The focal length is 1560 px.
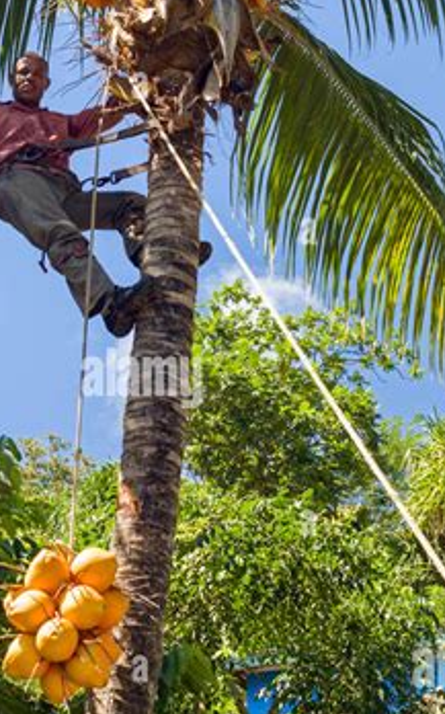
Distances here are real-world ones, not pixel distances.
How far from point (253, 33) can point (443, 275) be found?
77.0 inches

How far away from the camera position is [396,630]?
8265 millimetres

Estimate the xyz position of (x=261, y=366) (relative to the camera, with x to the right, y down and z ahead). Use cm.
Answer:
(38, 9, 1523)

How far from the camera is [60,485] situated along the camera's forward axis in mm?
22502

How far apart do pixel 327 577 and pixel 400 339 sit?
146 cm

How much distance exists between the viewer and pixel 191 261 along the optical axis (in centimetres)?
572

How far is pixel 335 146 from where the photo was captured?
294 inches

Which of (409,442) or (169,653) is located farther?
(409,442)

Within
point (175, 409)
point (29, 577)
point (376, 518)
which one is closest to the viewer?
point (29, 577)

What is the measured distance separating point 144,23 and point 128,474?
1.72 metres

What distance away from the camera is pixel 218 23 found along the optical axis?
562 centimetres

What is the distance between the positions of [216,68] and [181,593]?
12.1 ft

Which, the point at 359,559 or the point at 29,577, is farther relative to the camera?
the point at 359,559

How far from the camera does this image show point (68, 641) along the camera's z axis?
161 inches

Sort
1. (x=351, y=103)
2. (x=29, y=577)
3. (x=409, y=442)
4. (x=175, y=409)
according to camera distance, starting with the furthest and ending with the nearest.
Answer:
1. (x=409, y=442)
2. (x=351, y=103)
3. (x=175, y=409)
4. (x=29, y=577)

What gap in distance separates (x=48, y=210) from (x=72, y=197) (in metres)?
0.30

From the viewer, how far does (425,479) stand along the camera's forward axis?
19513mm

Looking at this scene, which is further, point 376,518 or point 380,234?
point 376,518

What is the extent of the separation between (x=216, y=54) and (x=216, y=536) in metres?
3.46

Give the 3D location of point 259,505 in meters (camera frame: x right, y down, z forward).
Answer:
(0.21, 0.84, 8.77)

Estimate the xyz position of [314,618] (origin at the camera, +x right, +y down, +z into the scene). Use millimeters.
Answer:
(494, 1398, 8324)

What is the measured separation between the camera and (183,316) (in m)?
5.61

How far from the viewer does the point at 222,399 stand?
1506 centimetres
